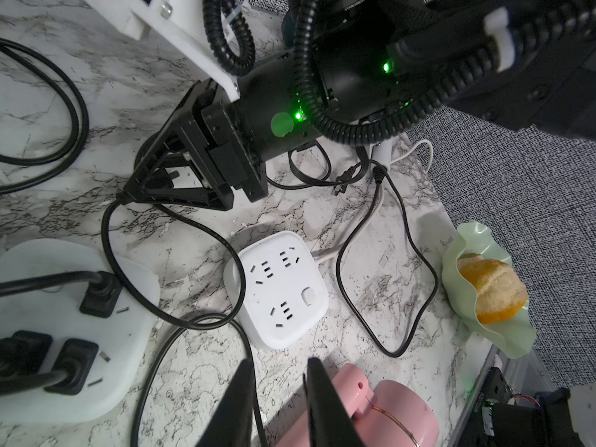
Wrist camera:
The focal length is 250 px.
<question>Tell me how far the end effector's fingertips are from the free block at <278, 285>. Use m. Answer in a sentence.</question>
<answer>The separation between the fingertips and the free block at <278, 285> measures 0.148 m.</answer>
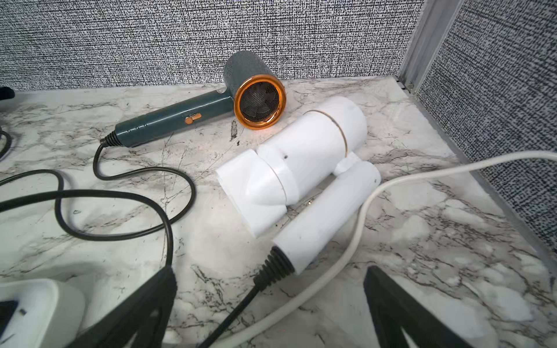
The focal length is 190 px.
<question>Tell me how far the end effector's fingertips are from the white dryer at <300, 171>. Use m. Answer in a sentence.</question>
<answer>The separation between the fingertips and the white dryer at <300, 171> measures 0.090 m.</answer>
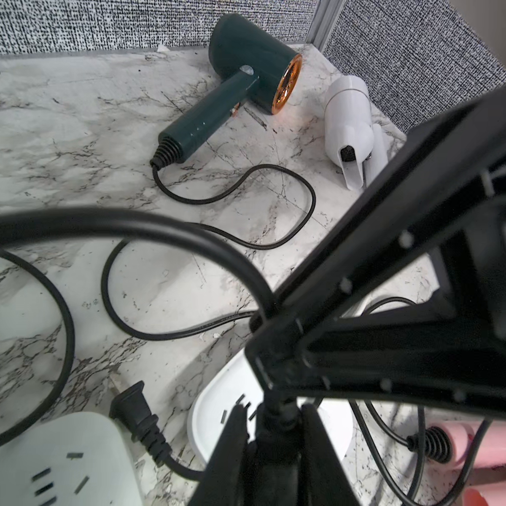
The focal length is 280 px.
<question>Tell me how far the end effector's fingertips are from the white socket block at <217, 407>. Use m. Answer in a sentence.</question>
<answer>The separation between the fingertips and the white socket block at <217, 407> measures 0.091 m.</answer>
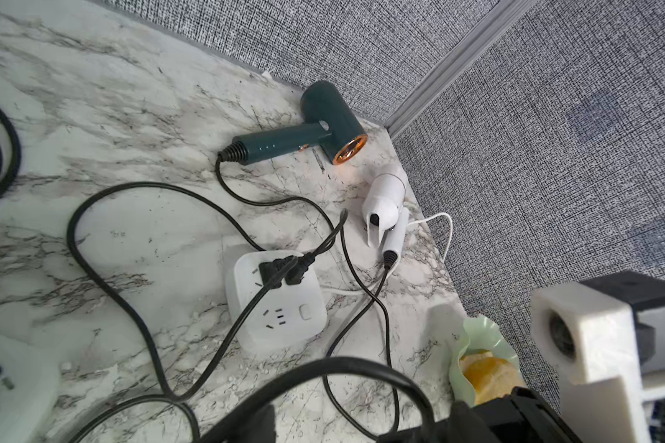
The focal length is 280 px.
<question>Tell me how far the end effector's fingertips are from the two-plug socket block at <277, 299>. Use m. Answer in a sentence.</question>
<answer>The separation between the fingertips and the two-plug socket block at <277, 299> measures 0.206 m.</answer>
